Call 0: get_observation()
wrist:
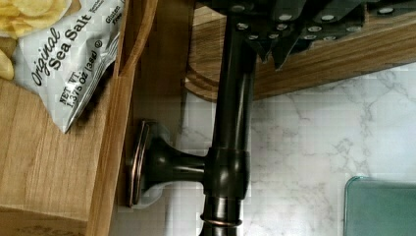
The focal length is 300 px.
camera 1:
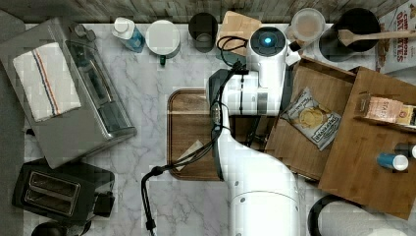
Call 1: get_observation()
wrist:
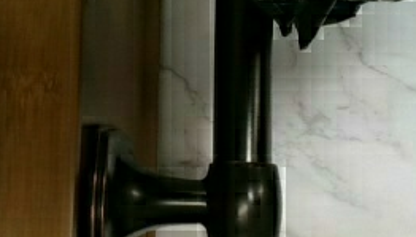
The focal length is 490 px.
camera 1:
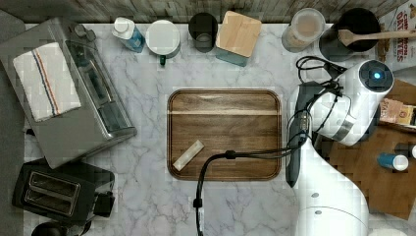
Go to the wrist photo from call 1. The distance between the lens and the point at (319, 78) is 0.280 m.
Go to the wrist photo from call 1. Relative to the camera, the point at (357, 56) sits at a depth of 0.281 m.
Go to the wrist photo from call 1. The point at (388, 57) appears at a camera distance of 0.281 m.
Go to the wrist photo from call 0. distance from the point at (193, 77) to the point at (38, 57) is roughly 0.115 m
